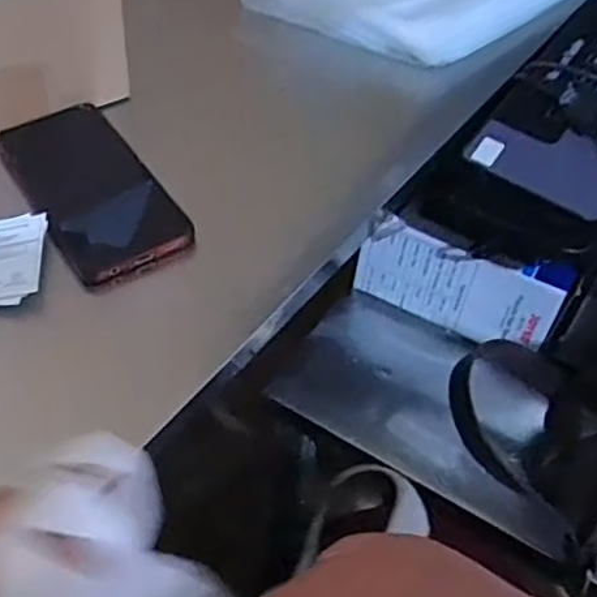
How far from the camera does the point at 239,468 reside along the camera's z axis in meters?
0.647

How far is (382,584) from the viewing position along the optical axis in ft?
0.794

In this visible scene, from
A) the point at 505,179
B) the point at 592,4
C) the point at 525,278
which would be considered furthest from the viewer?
the point at 592,4

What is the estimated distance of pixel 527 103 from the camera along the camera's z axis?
580 millimetres

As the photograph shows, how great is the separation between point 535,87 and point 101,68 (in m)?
0.325

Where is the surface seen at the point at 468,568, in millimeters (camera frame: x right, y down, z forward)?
(59, 95, 266)

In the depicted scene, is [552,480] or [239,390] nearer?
[552,480]

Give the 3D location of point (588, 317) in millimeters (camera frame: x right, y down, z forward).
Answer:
(239, 17, 651)

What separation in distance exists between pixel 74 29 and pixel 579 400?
0.456m

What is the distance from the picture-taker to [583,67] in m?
0.632

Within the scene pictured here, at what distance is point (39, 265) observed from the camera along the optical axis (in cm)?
43.1

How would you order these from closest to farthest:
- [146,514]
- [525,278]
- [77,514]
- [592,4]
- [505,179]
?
[77,514], [146,514], [505,179], [525,278], [592,4]

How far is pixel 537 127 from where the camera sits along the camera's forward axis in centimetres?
57.3

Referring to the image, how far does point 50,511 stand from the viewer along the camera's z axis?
207 millimetres

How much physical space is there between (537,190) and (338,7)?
240 mm

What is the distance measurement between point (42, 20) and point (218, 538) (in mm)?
431

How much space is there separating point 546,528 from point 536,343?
6.44 inches

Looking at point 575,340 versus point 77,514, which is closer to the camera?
point 77,514

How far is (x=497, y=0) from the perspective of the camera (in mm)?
653

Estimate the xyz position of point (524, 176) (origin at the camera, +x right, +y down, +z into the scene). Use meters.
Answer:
(0.153, -0.083, 0.535)

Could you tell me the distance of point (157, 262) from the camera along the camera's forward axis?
0.460 meters

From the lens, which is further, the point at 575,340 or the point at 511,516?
the point at 575,340

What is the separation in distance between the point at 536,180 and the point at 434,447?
0.226m
